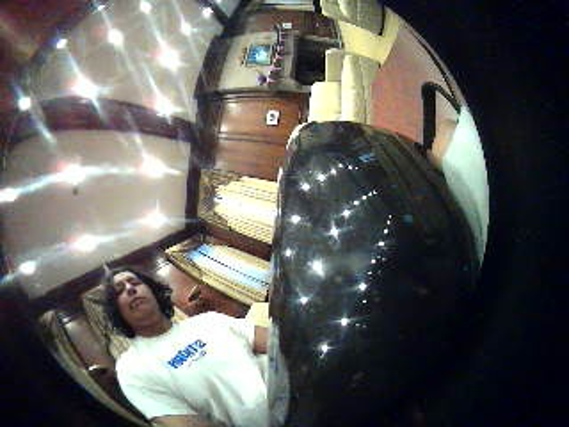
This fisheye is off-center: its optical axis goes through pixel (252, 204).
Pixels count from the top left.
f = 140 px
farther target (pixel (x=262, y=161), pixel (x=194, y=312)) ... pixel (x=262, y=161)
pixel (x=258, y=120) z distance from camera (feet) ... 11.1
farther of pixel (x=219, y=137) and pixel (x=192, y=278) ... pixel (x=219, y=137)
